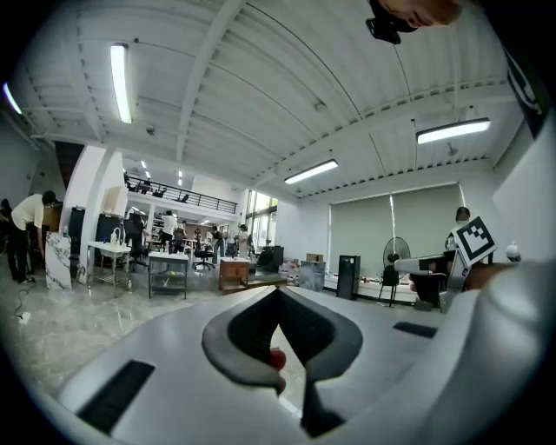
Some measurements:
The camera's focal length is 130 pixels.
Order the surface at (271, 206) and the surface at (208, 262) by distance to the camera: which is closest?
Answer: The surface at (208, 262) is closest.
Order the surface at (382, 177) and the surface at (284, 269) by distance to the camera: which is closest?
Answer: The surface at (382, 177) is closest.
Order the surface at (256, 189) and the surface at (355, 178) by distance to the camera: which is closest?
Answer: The surface at (355, 178) is closest.
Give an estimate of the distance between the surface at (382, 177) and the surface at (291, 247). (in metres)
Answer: Around 3.68 m, point to point.
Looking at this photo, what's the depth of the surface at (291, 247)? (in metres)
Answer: The camera is 4.86 m from the surface at (291, 247).
